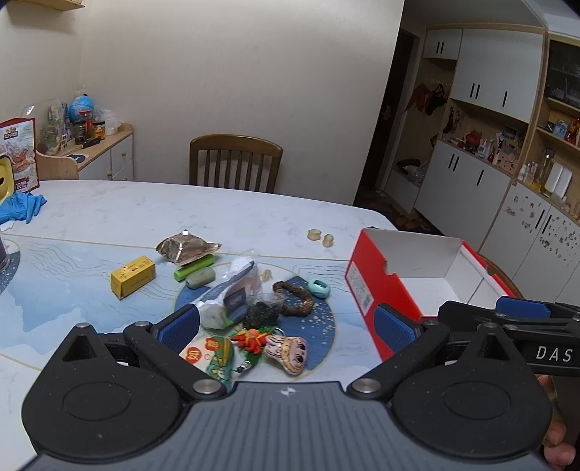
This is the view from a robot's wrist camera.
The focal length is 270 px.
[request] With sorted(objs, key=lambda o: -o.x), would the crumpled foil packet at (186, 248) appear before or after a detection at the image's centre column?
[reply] after
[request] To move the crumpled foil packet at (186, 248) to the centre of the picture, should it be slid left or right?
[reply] right
